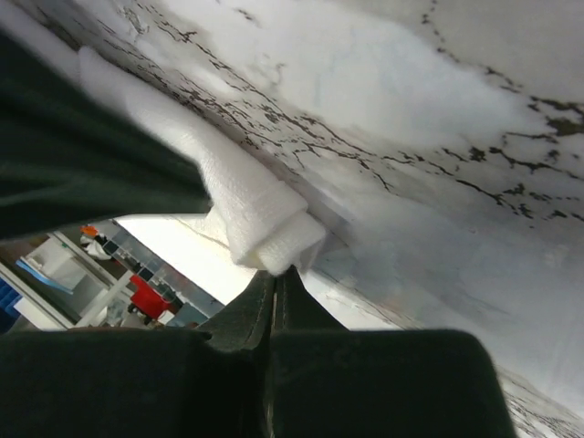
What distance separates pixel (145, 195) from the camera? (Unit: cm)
~10.7 cm.

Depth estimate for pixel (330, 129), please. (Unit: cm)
~7.3 cm.

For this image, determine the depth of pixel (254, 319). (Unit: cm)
~8.5 cm.

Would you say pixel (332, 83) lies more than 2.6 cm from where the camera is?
Yes.

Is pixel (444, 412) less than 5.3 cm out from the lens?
Yes.

